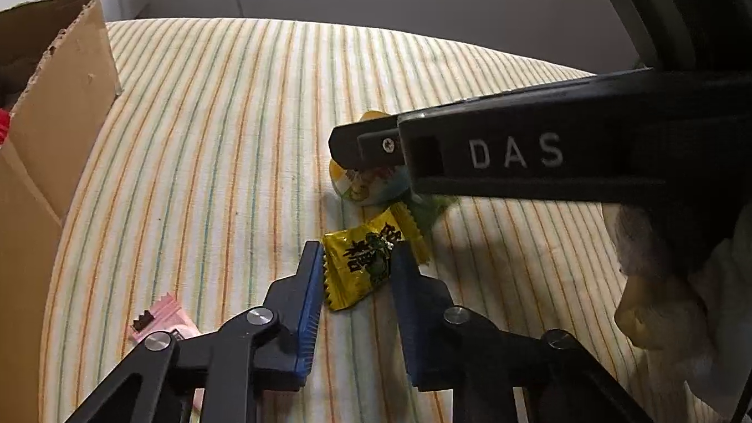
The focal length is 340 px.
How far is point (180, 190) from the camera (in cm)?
13.3
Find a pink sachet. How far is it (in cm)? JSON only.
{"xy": [165, 314], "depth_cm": 9.9}
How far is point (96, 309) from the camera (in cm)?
9.2
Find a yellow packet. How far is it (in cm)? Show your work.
Location: (357, 254)
Endpoints: (353, 227), (381, 283)
Apparent size = sqrt((381 - 353)^2 + (283 - 227)^2) = 63 px
Actual size: about 2.4 cm
Distance from the camera = focal length * actual size / apparent size = 340 * 2.4 / 63 = 13.0 cm
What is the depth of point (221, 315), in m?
0.106
